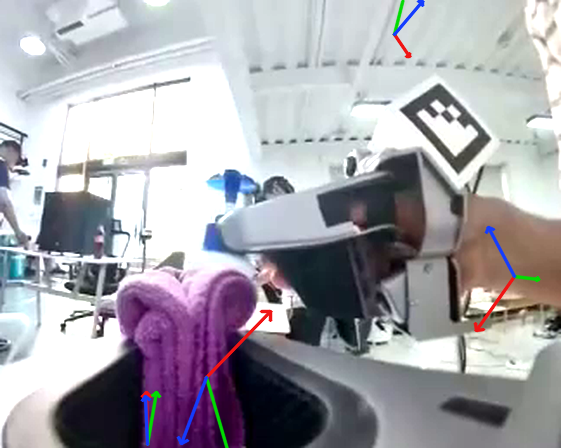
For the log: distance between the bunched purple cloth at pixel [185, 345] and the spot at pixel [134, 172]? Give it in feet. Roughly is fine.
~17 feet

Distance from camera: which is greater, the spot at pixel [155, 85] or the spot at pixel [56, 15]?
The spot at pixel [155, 85]

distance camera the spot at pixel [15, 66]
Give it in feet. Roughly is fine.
~10 feet

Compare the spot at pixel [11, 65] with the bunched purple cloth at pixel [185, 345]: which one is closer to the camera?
The bunched purple cloth at pixel [185, 345]

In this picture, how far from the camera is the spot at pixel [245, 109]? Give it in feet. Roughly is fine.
~9 feet

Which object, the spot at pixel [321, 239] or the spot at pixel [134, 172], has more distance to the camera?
The spot at pixel [134, 172]

